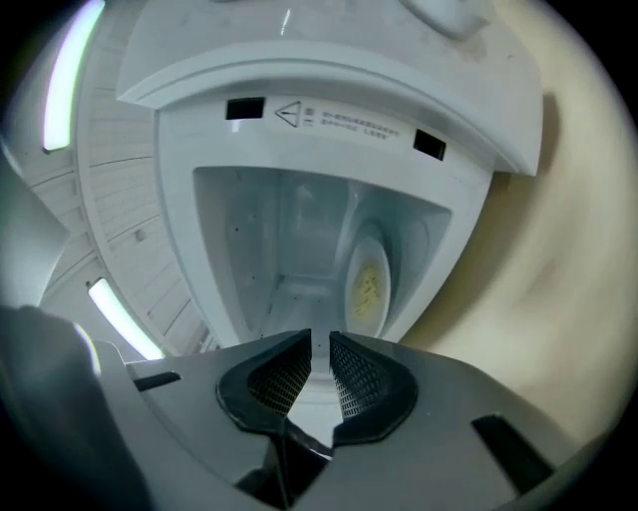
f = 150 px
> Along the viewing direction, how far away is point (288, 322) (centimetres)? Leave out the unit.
31.5
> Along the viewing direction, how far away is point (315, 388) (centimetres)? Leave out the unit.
20.9
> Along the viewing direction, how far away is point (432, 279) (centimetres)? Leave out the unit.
12.1
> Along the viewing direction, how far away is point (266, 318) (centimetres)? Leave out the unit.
30.1
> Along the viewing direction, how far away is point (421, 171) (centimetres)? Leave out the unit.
7.6
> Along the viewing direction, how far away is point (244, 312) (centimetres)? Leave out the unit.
18.9
